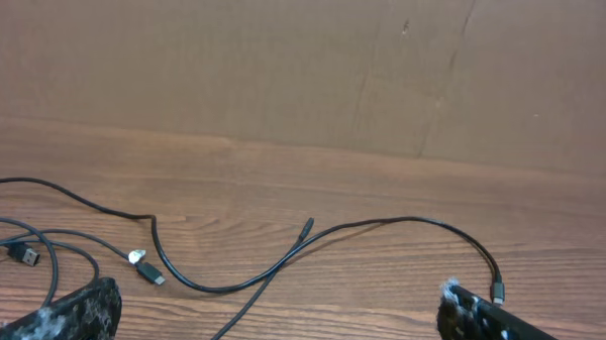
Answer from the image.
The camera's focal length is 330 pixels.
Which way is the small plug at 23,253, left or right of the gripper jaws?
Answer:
left
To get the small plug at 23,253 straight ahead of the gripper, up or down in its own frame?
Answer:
down
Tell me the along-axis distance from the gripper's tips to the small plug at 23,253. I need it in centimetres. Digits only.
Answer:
17.0
